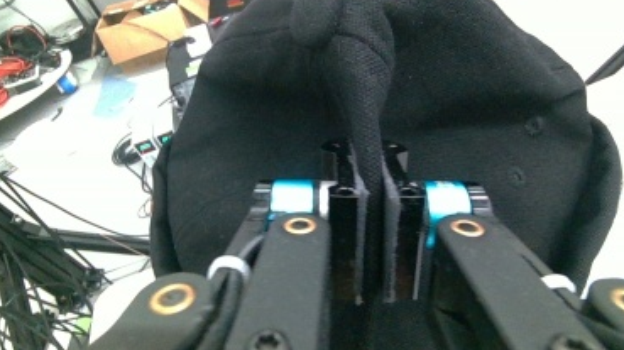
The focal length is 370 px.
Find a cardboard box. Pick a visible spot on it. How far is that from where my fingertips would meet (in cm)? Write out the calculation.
Where the fingertips would meet: pixel (356, 174), depth ≈ 11.4 cm
Cardboard box: pixel (146, 21), depth ≈ 208.0 cm
Ahead = object depth − fingertip depth = 208.0 − 11.4 = 196.6 cm
Right of the fingertips ≈ -102.8 cm
Down from the fingertips ≈ -74.5 cm
Distance = √(ahead² + right² + down²) = √(196.6² + (-102.8)² + (-74.5)²) = 234.0 cm
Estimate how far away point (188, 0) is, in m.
2.23
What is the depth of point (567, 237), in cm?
12.9
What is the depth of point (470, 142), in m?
0.12
